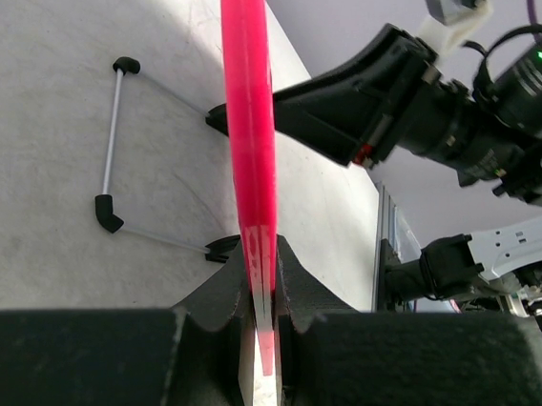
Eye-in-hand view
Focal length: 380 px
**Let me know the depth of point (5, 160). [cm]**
Point (5, 160) sits about 20.7 cm away.

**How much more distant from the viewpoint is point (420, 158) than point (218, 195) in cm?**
Looks like 47.2 cm.

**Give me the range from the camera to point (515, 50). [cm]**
It's roughly 65.4 cm from the lens.

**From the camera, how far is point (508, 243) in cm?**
That's 52.0 cm.

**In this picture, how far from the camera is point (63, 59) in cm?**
It's 26.5 cm away.

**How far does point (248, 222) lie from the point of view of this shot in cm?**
Approximately 7.5 cm.

